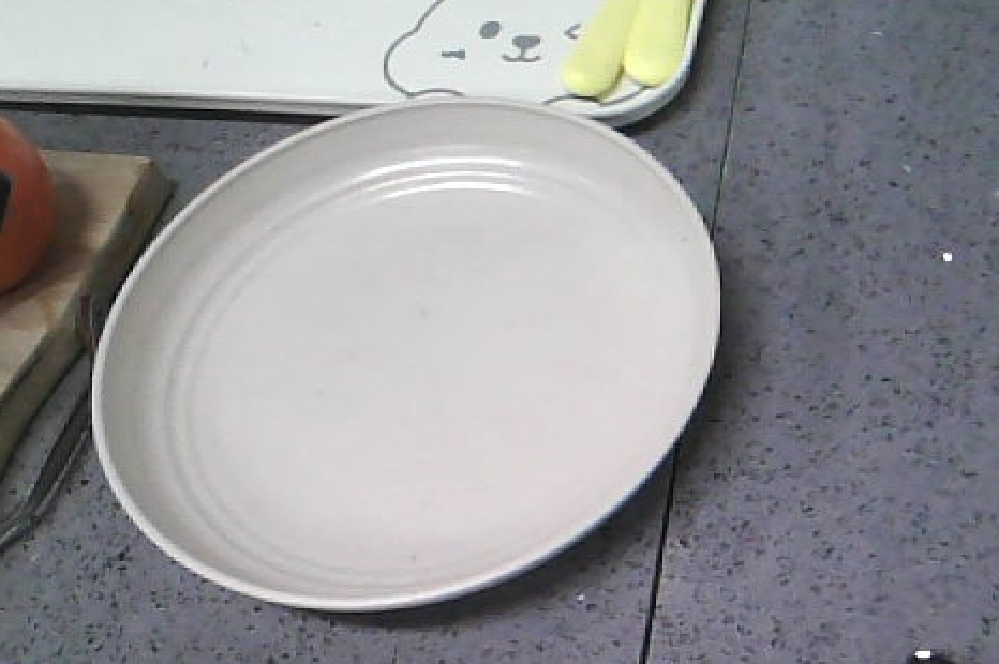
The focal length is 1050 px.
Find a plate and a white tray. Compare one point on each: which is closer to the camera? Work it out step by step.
Plate: pixel (412, 345), depth: about 34.7 cm
White tray: pixel (189, 39), depth: about 45.4 cm
Compare the depths: 34.7 < 45.4
Answer: plate
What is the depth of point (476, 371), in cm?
33.8
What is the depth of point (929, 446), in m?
0.300
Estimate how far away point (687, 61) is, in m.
0.387
